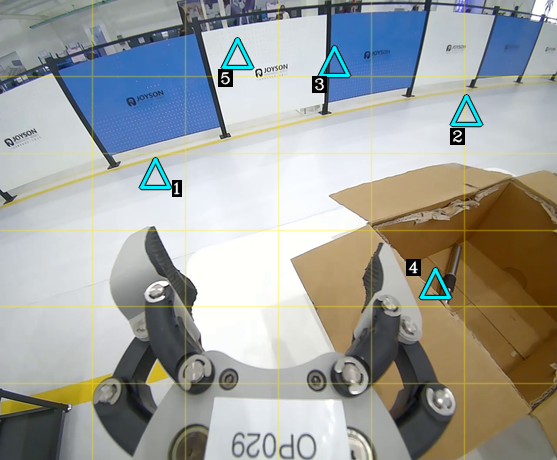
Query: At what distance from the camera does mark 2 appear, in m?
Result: ~2.55 m
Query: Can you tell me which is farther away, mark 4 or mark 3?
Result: mark 3
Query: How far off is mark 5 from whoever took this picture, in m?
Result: ~2.15 m
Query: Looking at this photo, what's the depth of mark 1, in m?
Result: ~2.16 m
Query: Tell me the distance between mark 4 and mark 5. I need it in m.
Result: ~2.78 m
